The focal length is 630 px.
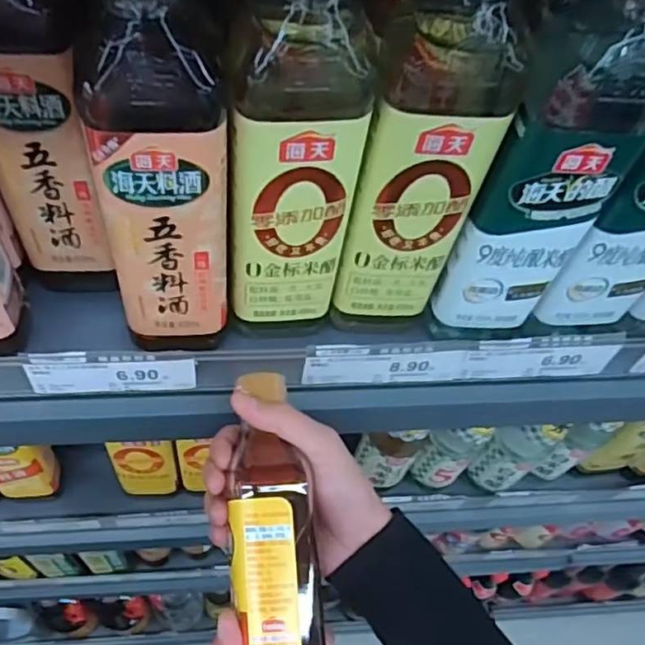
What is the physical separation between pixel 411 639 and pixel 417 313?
0.205 metres

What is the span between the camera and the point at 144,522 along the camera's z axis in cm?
63.2

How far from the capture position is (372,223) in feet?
1.160

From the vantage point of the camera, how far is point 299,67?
0.273 metres

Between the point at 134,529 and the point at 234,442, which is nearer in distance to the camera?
the point at 234,442

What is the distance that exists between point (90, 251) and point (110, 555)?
59.8 cm

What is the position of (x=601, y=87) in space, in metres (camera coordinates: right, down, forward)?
(0.113, -0.093, 0.291)

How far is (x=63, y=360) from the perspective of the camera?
352mm

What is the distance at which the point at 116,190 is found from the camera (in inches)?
11.56

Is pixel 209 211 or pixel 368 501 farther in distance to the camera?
pixel 368 501

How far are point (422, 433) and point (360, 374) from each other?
0.221 meters

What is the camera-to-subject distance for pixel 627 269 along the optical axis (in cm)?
39.1

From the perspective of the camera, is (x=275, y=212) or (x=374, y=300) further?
(x=374, y=300)

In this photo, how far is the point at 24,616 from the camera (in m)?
1.047

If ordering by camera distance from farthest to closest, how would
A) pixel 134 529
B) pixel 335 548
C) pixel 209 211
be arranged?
pixel 134 529 → pixel 335 548 → pixel 209 211

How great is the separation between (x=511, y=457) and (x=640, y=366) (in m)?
0.229

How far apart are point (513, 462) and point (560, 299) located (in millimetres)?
281

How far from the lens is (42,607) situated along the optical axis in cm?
100.8

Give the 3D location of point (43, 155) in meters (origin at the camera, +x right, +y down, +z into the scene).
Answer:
(-0.147, -0.085, 0.335)

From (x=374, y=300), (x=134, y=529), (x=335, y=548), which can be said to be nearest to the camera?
(x=335, y=548)

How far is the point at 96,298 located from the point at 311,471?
8.01 inches

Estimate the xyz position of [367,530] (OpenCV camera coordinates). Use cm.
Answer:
(2.6, 12.1, 35.1)

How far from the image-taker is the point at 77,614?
1028 mm
